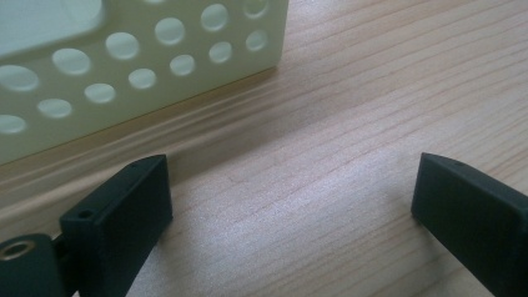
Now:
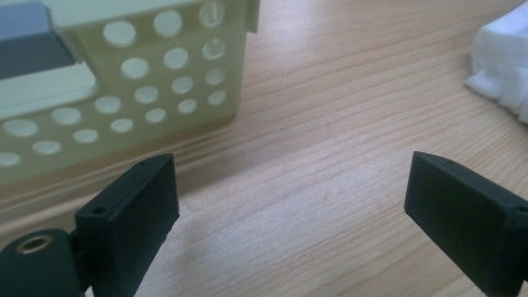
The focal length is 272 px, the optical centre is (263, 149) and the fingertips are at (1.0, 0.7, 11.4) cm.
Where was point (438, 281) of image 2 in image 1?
out of view
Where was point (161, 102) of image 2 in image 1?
[189, 45]
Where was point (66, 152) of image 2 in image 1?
[80, 116]
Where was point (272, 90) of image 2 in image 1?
[319, 37]
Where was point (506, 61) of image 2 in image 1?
out of view
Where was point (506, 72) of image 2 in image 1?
out of view
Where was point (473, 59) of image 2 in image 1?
out of view
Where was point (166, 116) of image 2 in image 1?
[196, 66]
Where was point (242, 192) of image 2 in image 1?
[294, 158]
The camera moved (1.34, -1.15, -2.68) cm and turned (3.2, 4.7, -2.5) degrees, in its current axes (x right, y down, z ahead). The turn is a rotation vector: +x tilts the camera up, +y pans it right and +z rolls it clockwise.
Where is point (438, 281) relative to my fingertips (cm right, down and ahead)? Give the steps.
Match in image 1: out of view, so can't triangulate
Depth ≈ 12.5 cm
Right of the camera = (x - centre x) × depth / focal length = (438 - 263) × 12.5 / 272 = 8.0 cm
Down from the camera = (y - centre y) × depth / focal length = (281 - 149) × 12.5 / 272 = 6.1 cm
Offset = (right, down, depth) - fingertips = (8.0, 6.1, 12.5) - (1.0, 0.7, 11.4) = (7.0, 5.4, 1.1) cm
Would closing now pinch that exact spot? no
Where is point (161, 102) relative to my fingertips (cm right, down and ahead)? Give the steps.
Match in image 1: (189, 45)
Lens distortion: small
Corrected for the turn = (189, 45) rotated by (-3.2, -4.7, 2.5) degrees = (171, 56)
Disparity in y = 56 - 102 = -46 px
Pixels from centre = 56 - 149 = -93 px
Depth = (focal length × move down - pixels from centre × move ahead) / disparity = (272 × (-1.15) - (-93) × (-2.68)) / (-46) = (-312.8 - 249.24) / (-46) = -562.04 / (-46) = 12.2 cm
Right of the camera = (x - centre x) × depth / focal length = (161 - 263) × 12.2 / 272 = -4.6 cm
Down from the camera = (y - centre y) × depth / focal length = (102 - 149) × 12.2 / 272 = -2.1 cm
Offset = (right, down, depth) - fingertips = (-4.6, -2.1, 12.2) - (1.0, 0.7, 11.4) = (-5.6, -2.8, 0.8) cm
Would closing now pinch that exact spot? no
